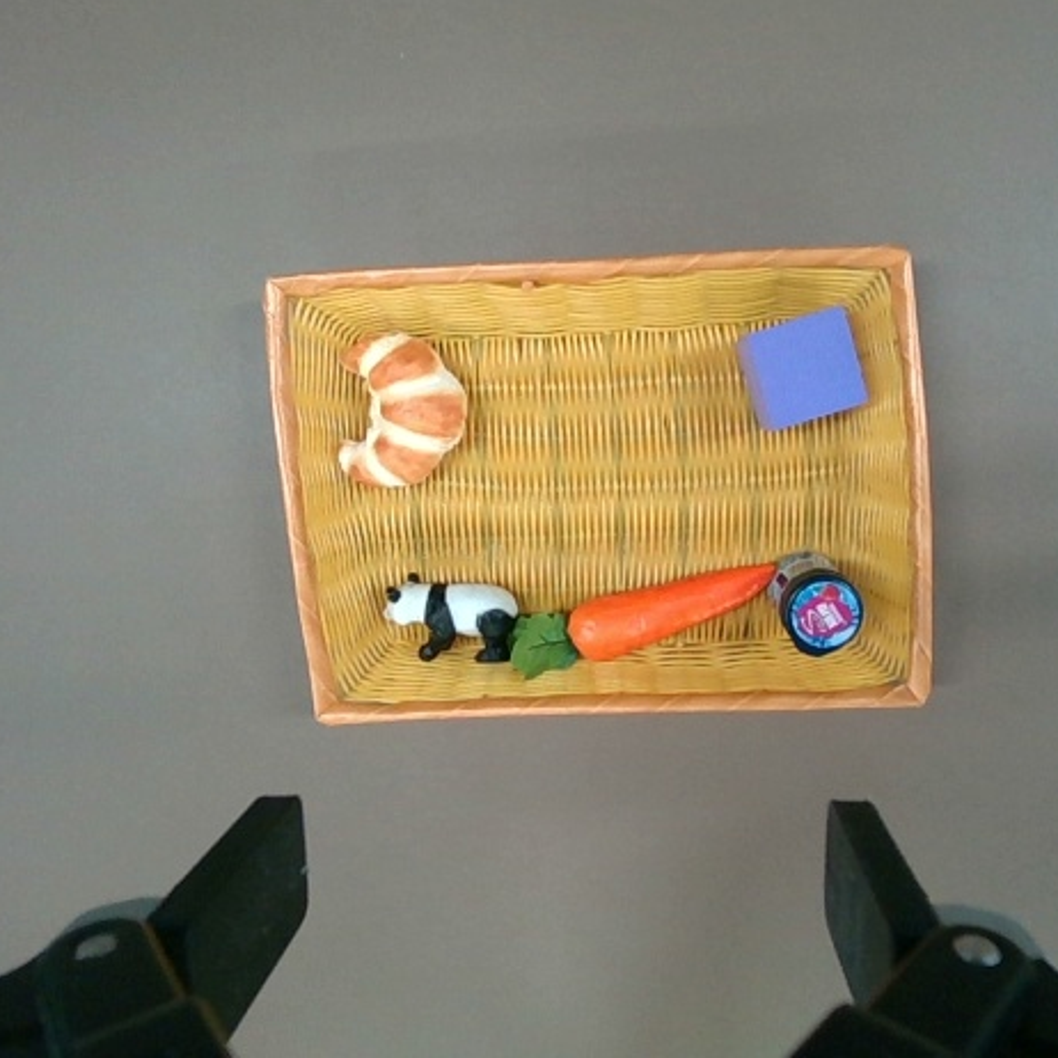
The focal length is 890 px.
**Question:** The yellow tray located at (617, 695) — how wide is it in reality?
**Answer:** Something like 27.8cm.

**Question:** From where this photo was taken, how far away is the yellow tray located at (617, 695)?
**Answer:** Roughly 56.8cm.

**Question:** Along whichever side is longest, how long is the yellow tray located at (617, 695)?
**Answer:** Estimated 40.1cm.

